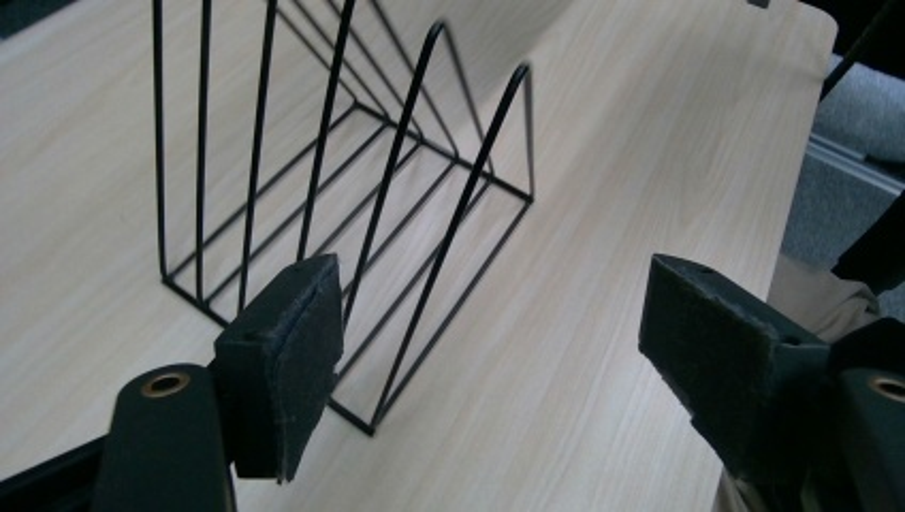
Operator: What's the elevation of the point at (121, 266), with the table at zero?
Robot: 0 mm
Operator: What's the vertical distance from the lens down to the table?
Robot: 276 mm
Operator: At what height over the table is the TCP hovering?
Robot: 173 mm
